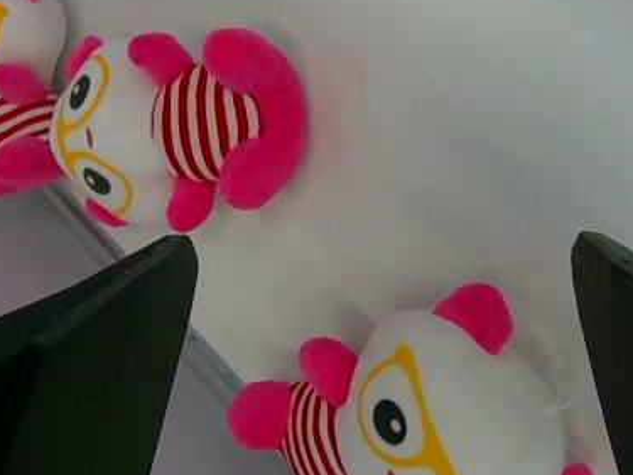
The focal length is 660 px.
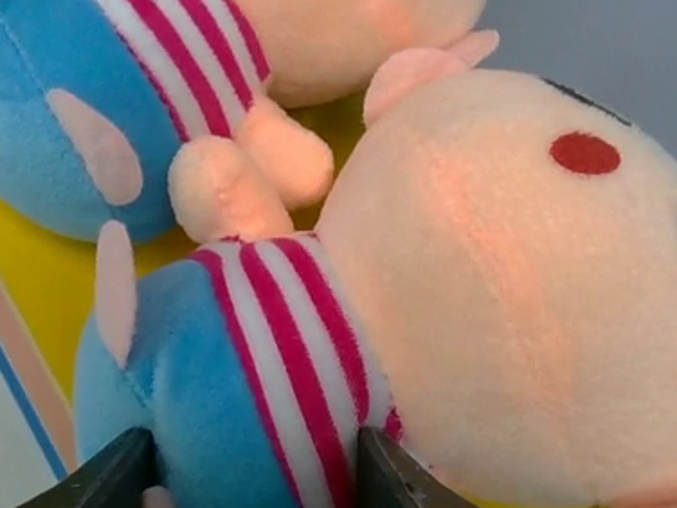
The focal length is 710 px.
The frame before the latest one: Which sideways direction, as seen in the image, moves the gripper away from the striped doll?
Right.

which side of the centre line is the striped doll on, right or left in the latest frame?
Left.

